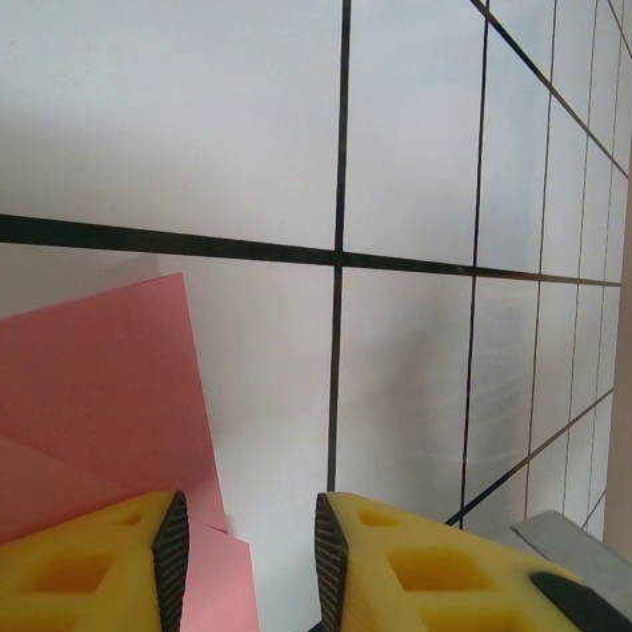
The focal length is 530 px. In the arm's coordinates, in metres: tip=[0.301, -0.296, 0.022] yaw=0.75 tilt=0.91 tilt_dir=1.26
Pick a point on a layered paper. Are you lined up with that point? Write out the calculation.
Layered paper: at (20, 427)
Going straight down, the gripper lands at: (195, 494)
Error right in the image ≈ -0.035 m
Error up in the image ≈ 0.020 m
Image right, in the arm's axes = (cos(yaw), sin(yaw)) = (cos(0.75), sin(0.75)) = (0.732, 0.682)
Image up, in the arm's axes = (-sin(yaw), cos(yaw)) = (-0.682, 0.732)
Move = error right × image right + error up × image up = -0.035 × (0.732, 0.682) + 0.020 × (-0.682, 0.732) = (-0.039, -0.009) m
Goal = tip + move = (0.301, -0.296) + (-0.039, -0.009) = (0.262, -0.305) m
Length of the move = √((-0.039)² + (-0.009)²) = 0.040 m
Lined up (within 0.02 m)? 0.040 ≥ 0.02, so no
